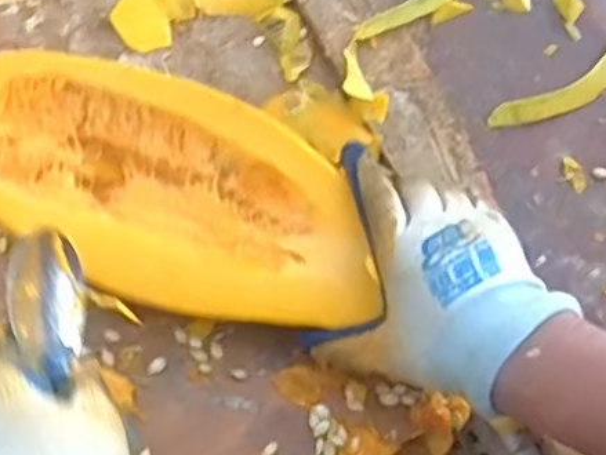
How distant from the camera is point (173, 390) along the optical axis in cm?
50.3

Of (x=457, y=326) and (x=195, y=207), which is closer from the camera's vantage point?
(x=457, y=326)

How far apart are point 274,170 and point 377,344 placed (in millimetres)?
119

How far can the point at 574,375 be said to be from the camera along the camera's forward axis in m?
0.401

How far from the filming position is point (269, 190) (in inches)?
19.42

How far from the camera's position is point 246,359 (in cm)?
51.4

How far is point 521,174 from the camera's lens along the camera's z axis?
573 mm

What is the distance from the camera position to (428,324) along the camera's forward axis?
1.426ft

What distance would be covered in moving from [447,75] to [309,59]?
0.104m

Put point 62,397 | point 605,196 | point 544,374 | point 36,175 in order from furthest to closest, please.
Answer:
point 605,196 → point 36,175 → point 544,374 → point 62,397

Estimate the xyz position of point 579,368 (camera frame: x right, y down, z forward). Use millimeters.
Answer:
(136, 70, 402)

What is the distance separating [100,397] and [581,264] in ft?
1.137

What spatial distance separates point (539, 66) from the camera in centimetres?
61.3

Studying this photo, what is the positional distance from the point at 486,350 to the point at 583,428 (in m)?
0.058

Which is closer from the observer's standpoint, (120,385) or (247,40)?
(120,385)

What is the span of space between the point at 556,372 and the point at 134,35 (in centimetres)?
38.0

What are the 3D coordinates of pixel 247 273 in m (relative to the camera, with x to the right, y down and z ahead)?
(-0.033, 0.027, 0.478)

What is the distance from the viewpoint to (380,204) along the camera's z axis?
0.466m

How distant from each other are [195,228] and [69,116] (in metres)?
0.101

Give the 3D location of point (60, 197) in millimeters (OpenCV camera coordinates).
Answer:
(-144, -18, 473)

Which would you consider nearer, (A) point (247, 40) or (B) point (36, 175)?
(B) point (36, 175)

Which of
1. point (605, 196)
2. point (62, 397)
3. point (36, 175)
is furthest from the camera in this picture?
point (605, 196)

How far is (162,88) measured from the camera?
0.471m
